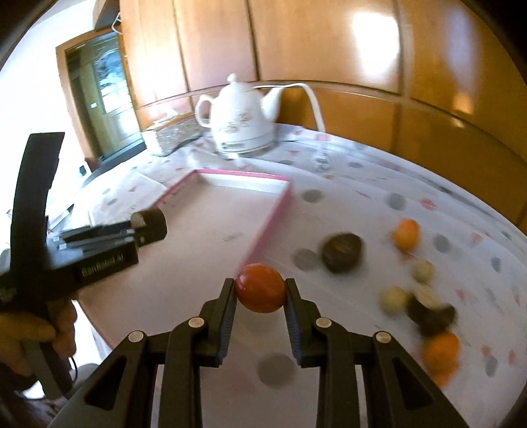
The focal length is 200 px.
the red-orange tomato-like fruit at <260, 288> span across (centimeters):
2.8
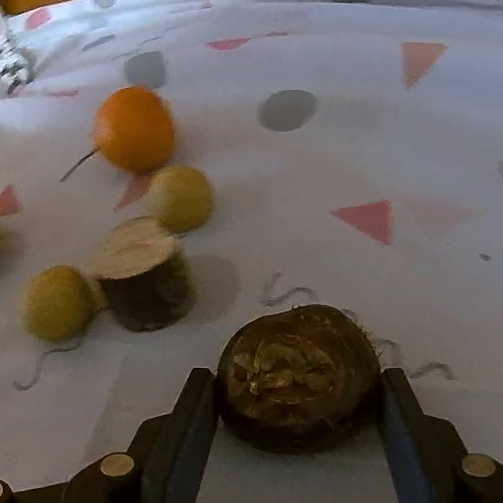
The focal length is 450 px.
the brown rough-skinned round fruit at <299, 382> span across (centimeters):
4.0
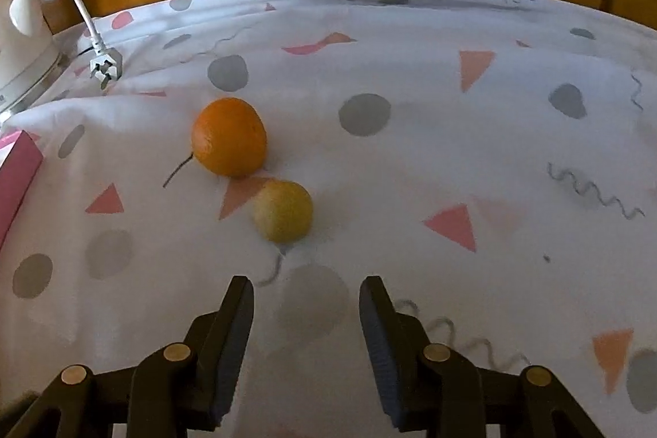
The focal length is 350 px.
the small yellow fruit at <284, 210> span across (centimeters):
2.6
